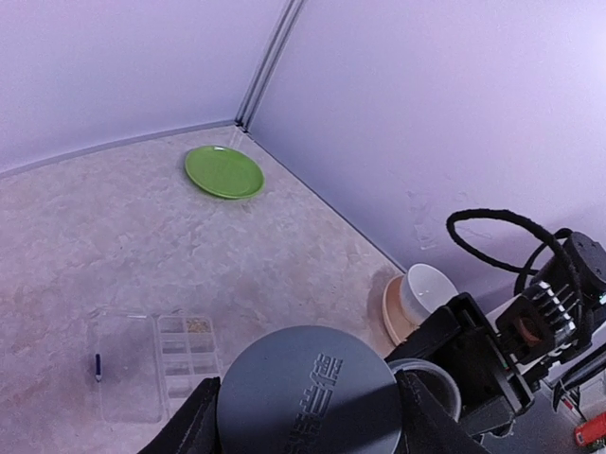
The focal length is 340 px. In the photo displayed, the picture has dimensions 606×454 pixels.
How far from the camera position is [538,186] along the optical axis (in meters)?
0.507

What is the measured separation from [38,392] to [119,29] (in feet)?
1.668

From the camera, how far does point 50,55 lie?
0.343m

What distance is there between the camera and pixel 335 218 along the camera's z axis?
2.183 feet

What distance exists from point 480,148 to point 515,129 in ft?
0.257

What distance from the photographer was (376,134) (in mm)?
664

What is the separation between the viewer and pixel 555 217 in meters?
0.501

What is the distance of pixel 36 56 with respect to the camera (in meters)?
0.324

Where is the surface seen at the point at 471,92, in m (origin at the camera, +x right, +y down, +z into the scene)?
(0.305, -0.247, 0.525)

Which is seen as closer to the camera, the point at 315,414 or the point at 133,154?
the point at 315,414

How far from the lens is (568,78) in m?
0.408

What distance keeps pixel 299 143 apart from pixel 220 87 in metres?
0.228

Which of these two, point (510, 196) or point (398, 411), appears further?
point (510, 196)

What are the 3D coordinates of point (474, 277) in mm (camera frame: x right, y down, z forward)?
(358, 105, 634)

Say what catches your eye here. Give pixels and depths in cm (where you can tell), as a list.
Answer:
- grey cap (309, 397): 7.8 cm
- clear pill box (129, 397)

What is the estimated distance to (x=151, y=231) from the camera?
0.444m

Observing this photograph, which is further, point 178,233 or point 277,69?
point 277,69

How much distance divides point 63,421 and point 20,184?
13.85 inches
